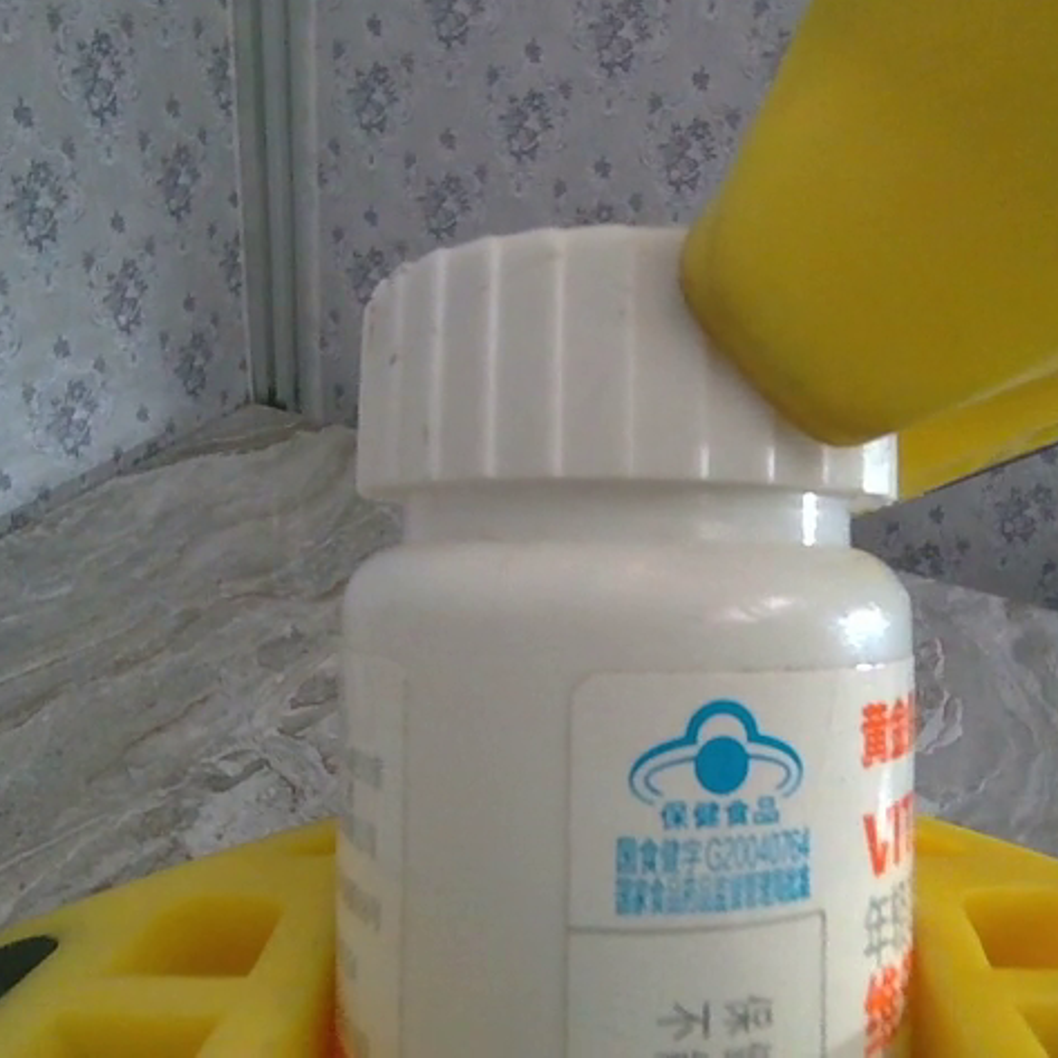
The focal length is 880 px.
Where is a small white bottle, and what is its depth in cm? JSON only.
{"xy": [618, 768], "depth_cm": 4.9}
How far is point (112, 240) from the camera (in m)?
0.55
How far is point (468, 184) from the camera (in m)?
0.64
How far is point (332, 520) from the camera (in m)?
0.55
